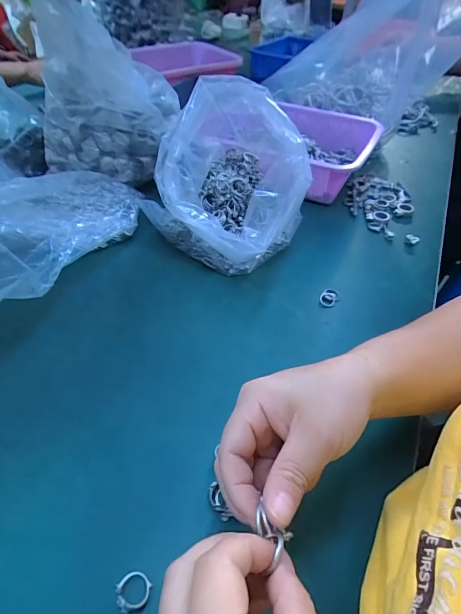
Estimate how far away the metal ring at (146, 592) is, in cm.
25.3
